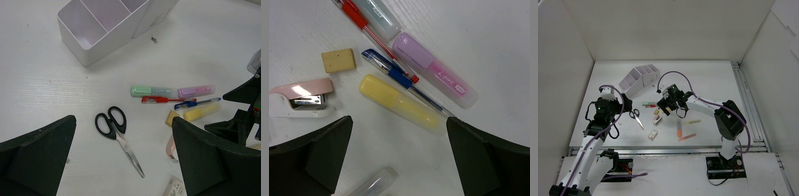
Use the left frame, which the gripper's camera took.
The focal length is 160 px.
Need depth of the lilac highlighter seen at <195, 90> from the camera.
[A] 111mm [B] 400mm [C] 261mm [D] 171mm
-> B
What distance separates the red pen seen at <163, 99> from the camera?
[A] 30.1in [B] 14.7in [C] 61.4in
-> B
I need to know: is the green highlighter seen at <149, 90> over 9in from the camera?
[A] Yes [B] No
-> A
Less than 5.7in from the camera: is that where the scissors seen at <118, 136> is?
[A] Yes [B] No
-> B
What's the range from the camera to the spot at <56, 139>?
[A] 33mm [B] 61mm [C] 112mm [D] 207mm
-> C
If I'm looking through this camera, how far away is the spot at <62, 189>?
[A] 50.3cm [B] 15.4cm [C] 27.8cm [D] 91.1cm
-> C
